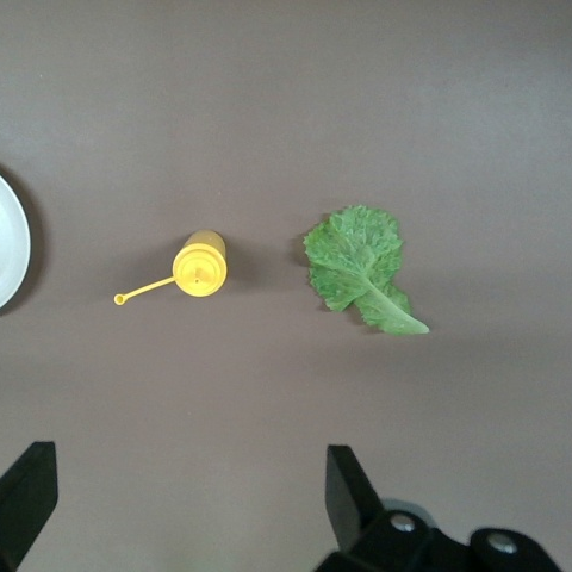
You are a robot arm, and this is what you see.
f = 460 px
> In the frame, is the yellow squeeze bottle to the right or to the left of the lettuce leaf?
left
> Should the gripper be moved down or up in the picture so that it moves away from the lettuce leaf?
down
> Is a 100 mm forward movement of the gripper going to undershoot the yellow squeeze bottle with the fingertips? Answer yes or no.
yes
